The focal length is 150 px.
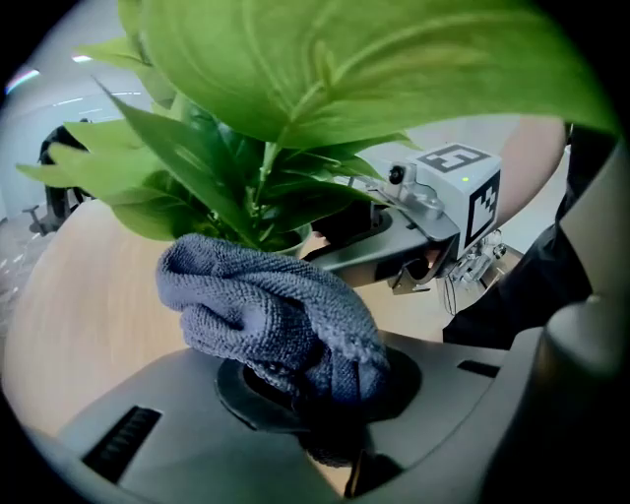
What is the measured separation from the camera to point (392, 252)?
0.286 feet

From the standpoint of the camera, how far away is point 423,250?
89 millimetres

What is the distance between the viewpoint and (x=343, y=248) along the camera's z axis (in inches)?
3.75

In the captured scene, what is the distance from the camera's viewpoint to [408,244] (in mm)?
88

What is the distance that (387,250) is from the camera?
0.289 feet

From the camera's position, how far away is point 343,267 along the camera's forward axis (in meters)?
0.088

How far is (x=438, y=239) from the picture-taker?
8.2 centimetres

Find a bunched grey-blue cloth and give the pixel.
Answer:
(265, 309)
